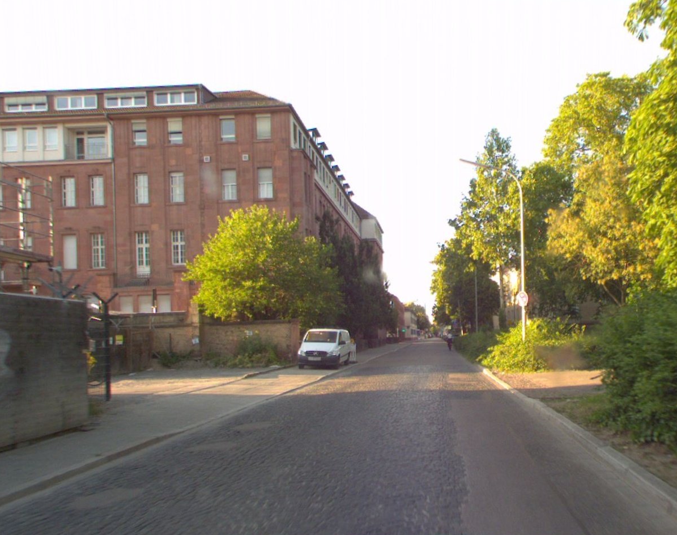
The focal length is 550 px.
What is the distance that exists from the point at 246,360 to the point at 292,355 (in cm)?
227

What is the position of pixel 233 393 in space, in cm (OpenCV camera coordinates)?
(-278, 347, 1555)

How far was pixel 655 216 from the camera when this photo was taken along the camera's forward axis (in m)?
10.8

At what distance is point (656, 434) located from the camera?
608 cm

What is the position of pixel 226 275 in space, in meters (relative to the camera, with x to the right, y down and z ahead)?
(-5.36, 0.50, 29.02)

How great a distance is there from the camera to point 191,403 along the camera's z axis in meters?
13.2

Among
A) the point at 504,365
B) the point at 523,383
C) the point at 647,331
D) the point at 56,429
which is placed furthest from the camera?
the point at 504,365

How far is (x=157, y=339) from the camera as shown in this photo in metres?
29.9

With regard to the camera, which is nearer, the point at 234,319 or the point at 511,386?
the point at 511,386

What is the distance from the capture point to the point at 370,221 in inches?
3066

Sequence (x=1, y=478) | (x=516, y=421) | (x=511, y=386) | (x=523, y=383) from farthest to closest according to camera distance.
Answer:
(x=523, y=383) > (x=511, y=386) > (x=516, y=421) > (x=1, y=478)

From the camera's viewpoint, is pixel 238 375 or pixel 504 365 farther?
pixel 238 375

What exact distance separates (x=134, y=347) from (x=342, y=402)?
18856mm

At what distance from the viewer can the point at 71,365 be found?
9613mm

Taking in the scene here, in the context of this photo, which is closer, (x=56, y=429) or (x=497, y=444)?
(x=497, y=444)

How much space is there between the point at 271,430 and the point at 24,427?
133 inches

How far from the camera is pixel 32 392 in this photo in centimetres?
868

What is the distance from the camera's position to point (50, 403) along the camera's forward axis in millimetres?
8995

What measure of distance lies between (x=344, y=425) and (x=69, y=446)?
3.88m

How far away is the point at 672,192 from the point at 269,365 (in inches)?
792

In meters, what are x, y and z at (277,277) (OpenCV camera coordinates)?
(-2.88, 0.61, 28.79)

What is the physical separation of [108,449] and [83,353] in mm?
2521

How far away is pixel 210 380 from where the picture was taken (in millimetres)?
20474
